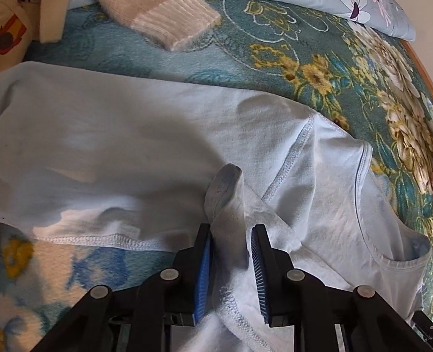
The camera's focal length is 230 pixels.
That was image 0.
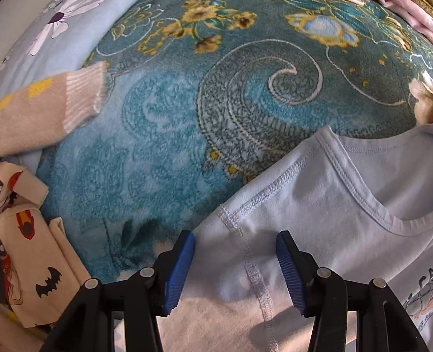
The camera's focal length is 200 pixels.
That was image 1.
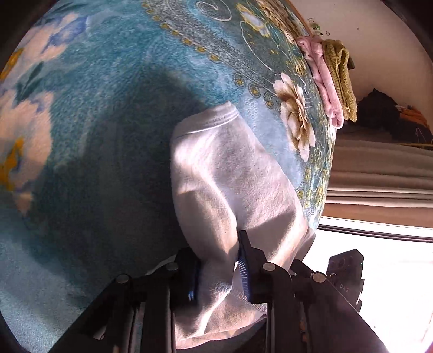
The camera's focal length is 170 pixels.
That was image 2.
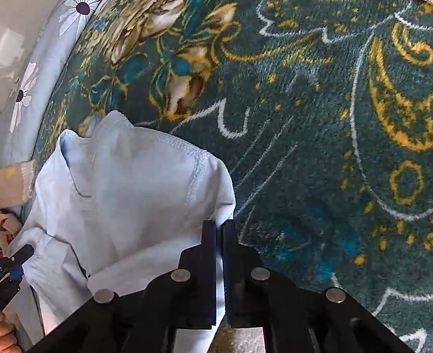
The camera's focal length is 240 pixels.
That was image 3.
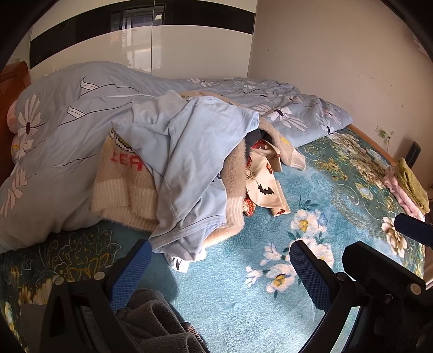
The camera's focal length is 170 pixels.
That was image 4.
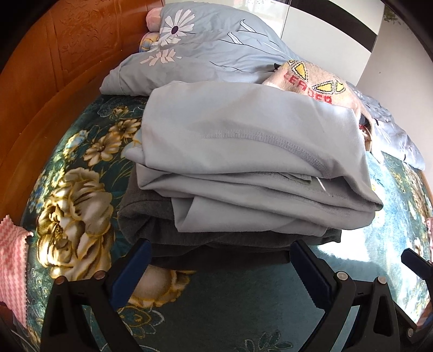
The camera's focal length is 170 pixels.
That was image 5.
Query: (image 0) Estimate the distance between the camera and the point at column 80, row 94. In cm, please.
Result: 13.6 centimetres.
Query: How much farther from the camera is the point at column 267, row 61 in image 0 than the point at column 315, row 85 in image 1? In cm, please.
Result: 6.9 centimetres.
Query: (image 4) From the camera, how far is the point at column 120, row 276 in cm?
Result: 6.5 centimetres.
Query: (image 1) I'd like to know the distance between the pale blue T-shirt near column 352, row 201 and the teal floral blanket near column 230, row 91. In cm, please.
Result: 12.3 centimetres.
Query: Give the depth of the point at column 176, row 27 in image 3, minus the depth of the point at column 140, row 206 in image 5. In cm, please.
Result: 8.5 centimetres.
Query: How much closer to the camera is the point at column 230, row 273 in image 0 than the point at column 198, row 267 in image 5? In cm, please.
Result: 8.8 centimetres.
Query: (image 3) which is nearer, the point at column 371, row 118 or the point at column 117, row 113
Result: The point at column 371, row 118.
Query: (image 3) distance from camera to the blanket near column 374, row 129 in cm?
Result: 9.2 centimetres.
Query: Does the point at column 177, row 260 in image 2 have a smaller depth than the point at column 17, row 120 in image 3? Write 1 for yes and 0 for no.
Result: 1
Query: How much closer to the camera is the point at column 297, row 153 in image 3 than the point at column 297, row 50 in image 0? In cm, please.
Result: 12.1 centimetres.
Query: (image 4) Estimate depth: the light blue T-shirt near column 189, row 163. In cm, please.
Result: 24.2 centimetres.
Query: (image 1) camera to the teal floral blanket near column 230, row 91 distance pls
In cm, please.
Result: 14.9 centimetres.
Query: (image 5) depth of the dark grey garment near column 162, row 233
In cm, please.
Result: 13.3 centimetres.
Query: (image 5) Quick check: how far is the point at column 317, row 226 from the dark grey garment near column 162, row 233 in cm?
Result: 13.2 centimetres.
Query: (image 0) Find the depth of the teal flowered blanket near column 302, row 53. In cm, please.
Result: 23.5 centimetres.
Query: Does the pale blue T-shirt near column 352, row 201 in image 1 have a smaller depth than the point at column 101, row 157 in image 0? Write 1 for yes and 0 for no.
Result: 1
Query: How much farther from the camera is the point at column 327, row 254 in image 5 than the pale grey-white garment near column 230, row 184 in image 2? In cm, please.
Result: 9.6 centimetres.
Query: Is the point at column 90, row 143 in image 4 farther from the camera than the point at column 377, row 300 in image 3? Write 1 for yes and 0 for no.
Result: 1
